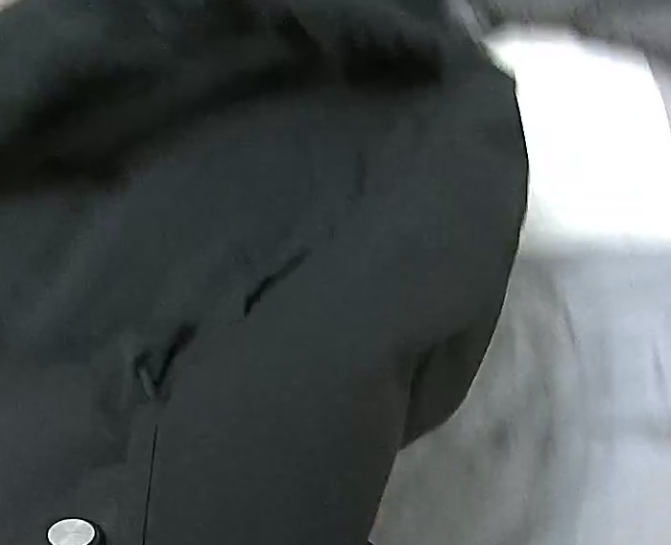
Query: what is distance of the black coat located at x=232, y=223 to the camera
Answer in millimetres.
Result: 290
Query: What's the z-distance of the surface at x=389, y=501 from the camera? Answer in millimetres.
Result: 229
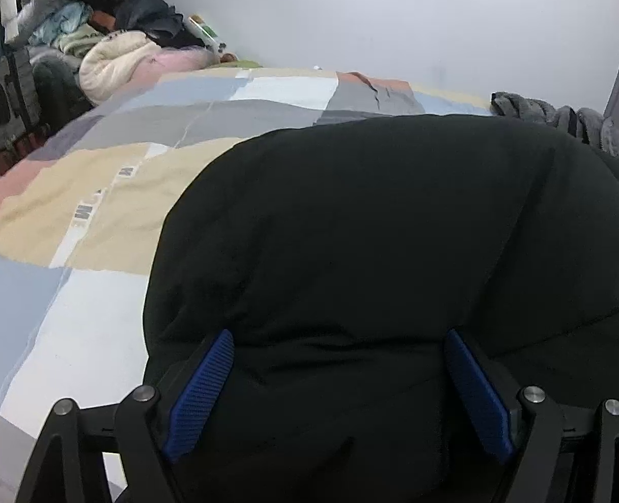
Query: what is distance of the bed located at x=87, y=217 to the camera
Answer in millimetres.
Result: 280
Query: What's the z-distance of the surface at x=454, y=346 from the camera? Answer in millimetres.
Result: 93
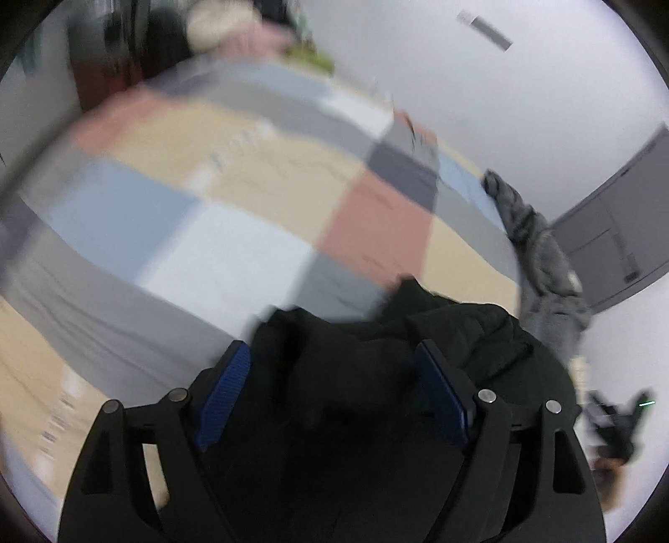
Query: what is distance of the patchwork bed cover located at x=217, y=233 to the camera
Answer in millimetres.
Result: 309
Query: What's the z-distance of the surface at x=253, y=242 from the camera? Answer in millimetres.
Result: 324
